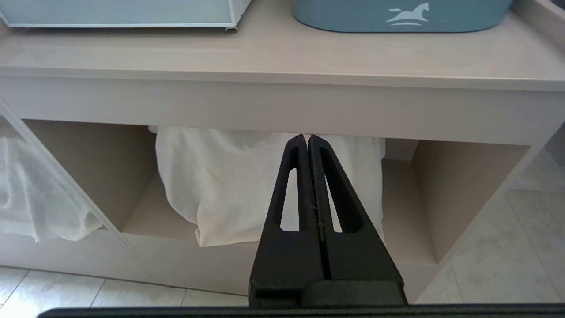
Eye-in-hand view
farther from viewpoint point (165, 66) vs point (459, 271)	Point (459, 271)
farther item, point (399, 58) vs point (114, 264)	Point (114, 264)
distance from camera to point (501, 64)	357 millimeters
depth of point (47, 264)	1078 millimeters
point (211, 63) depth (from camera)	387 millimeters
